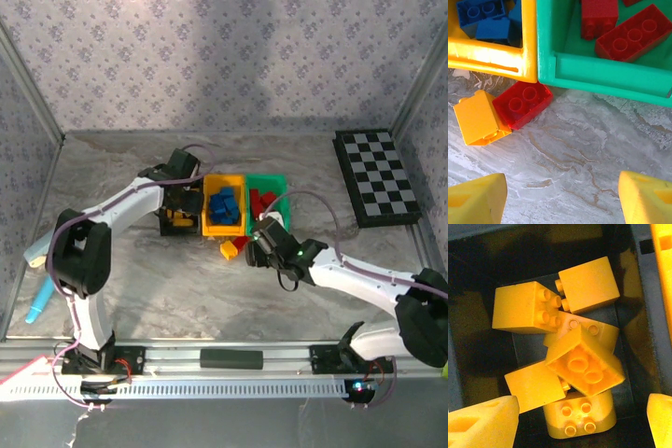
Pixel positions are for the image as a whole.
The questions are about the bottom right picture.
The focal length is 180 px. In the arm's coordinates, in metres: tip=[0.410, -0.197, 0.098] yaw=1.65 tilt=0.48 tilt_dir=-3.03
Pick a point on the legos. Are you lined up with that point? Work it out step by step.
Legos: pixel (584, 366)
Where the gripper would land: (583, 388)
Offset right in the image: about 0.000 m
Offset up in the image: about 0.016 m
Image right, in the arm's axes = (cos(yaw), sin(yaw)) = (cos(1.65), sin(1.65)) = (-0.079, 0.997)
Image up, in the arm's axes = (-sin(yaw), cos(yaw)) = (-0.997, -0.079)
Move = offset right * image right + offset up * image up = 0.000 * (-0.079, 0.997) + 0.016 * (-0.997, -0.079) = (-0.016, -0.001) m
Target = tip + move = (0.410, -0.197) + (-0.016, -0.001) = (0.394, -0.198) m
Length of the move = sqrt((-0.016)^2 + (-0.001)^2) = 0.016 m
Lined up (within 0.02 m)? 0.016 < 0.02, so yes
